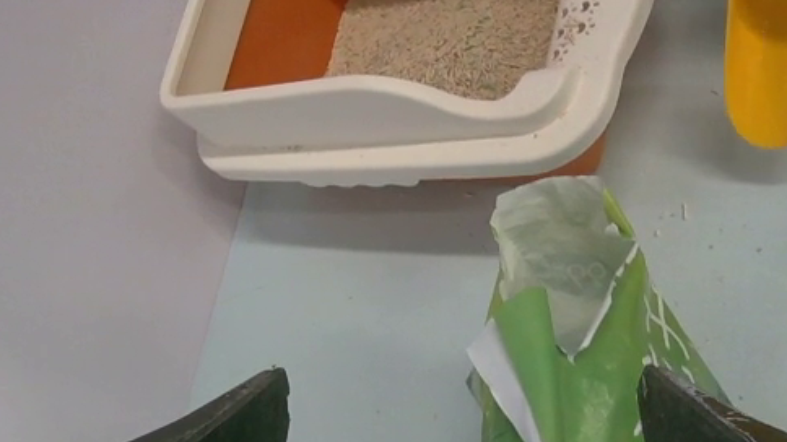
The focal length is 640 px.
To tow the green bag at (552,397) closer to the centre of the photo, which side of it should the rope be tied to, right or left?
left

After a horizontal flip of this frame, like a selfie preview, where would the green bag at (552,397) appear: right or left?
left

